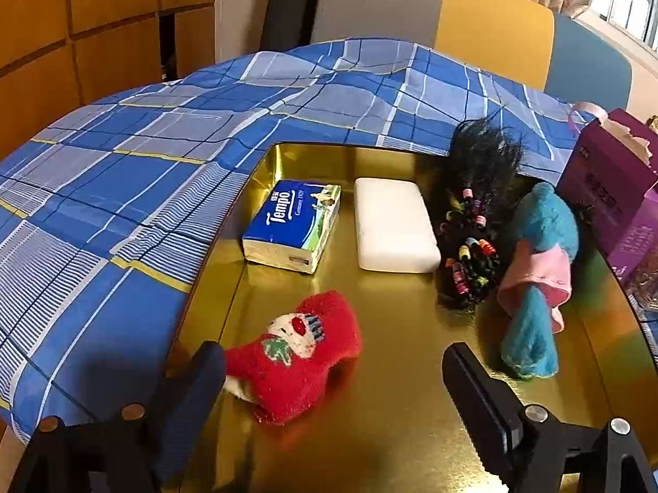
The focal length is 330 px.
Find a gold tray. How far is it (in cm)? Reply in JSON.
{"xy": [389, 469], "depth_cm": 13.7}
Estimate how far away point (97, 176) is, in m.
0.31
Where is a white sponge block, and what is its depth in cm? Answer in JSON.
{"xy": [392, 225], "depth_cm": 23.5}
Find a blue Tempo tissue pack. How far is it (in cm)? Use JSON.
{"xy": [291, 225], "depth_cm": 22.0}
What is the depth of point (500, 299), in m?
0.20
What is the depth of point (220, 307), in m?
0.18
